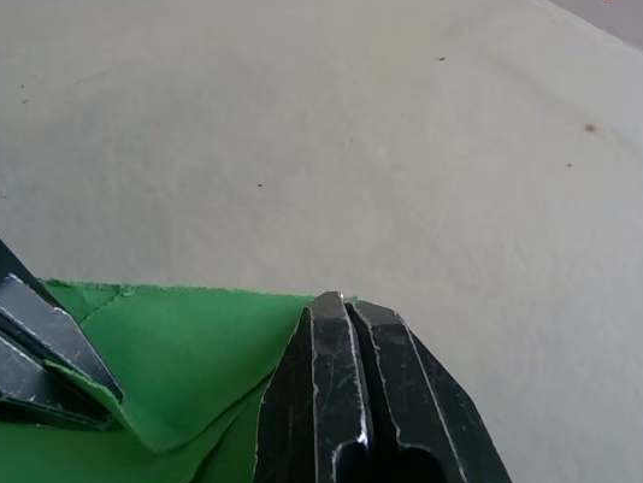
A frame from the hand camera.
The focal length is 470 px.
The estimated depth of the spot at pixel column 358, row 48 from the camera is 0.172 m.
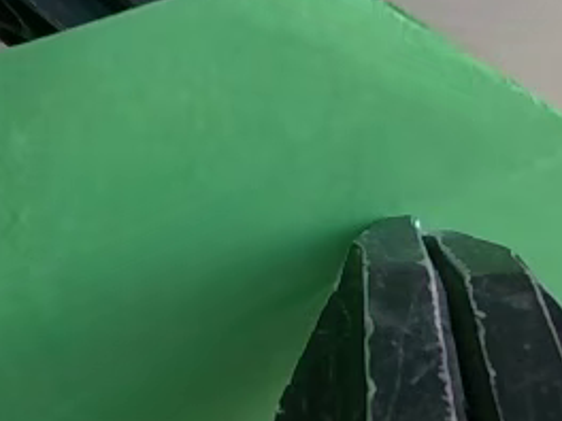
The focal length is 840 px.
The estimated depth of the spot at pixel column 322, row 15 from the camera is 0.118 m.
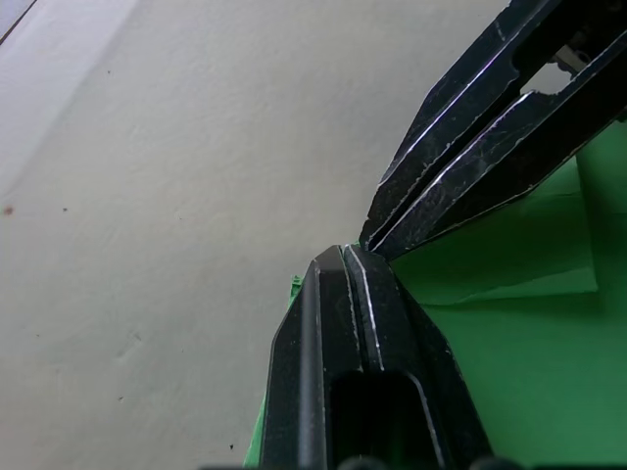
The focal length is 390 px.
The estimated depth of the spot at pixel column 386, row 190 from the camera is 0.092 m.
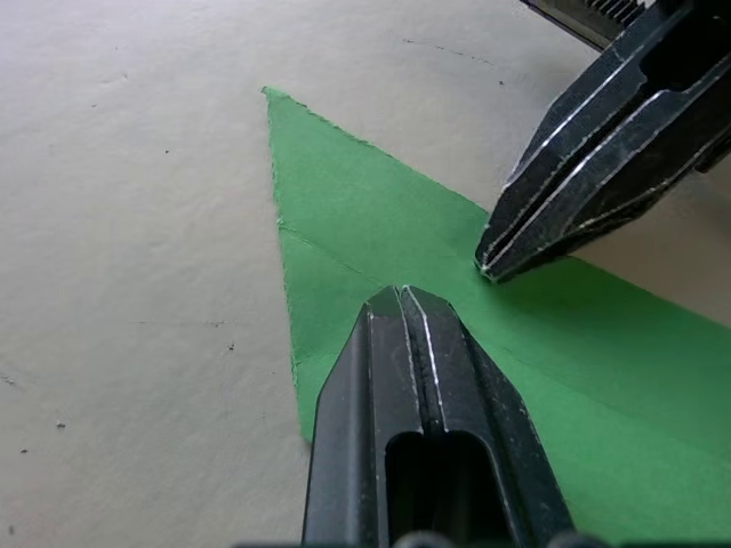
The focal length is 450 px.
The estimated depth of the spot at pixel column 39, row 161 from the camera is 0.114 m.
